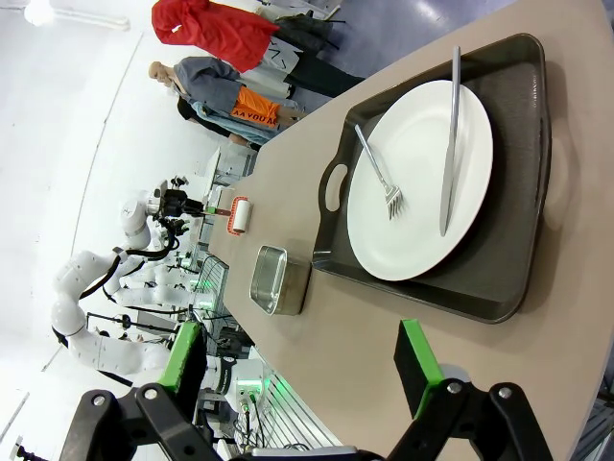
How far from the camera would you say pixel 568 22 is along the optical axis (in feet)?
0.78

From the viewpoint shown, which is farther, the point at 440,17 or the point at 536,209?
the point at 440,17

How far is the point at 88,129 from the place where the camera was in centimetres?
389.3

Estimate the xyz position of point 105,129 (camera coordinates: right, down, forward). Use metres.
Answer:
(-2.744, -1.448, 3.997)

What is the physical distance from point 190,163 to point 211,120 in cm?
151.1

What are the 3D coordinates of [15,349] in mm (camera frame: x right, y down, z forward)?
(-3919, 1508, 3289)

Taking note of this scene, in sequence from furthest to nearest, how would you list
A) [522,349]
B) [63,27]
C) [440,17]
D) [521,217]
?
[63,27]
[440,17]
[521,217]
[522,349]

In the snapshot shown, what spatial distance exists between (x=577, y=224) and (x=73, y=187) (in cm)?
499.3

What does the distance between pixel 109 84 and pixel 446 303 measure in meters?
5.09

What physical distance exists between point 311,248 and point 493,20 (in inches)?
19.65

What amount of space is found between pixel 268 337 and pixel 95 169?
440.6 cm

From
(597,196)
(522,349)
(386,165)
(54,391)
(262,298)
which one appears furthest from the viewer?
(54,391)

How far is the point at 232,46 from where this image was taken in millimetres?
2018

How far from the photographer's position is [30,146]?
349.2 centimetres

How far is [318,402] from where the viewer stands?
0.51 m

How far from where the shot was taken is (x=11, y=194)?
11.198ft

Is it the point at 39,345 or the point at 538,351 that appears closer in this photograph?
the point at 538,351

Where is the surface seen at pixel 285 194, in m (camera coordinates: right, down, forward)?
(-0.058, -0.106, 0.876)

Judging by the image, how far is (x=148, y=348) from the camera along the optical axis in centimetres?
92.9

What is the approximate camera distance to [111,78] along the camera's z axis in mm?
3931

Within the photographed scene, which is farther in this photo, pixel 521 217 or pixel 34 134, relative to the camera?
pixel 34 134

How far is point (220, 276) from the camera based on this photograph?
2.25m

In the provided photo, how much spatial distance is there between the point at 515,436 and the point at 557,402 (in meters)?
0.20
